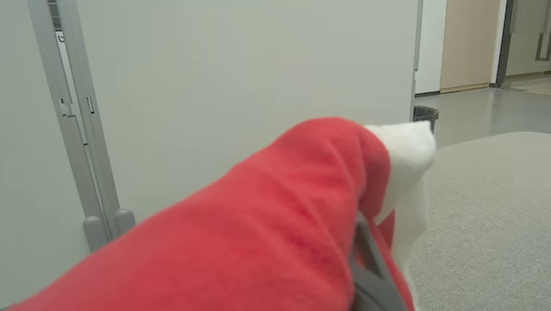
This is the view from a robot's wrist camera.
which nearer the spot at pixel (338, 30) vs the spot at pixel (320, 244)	The spot at pixel (320, 244).
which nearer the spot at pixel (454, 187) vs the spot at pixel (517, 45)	The spot at pixel (454, 187).
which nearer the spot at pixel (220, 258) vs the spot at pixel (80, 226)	The spot at pixel (220, 258).
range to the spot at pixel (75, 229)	0.91 metres.
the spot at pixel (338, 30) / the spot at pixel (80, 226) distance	0.84 metres.
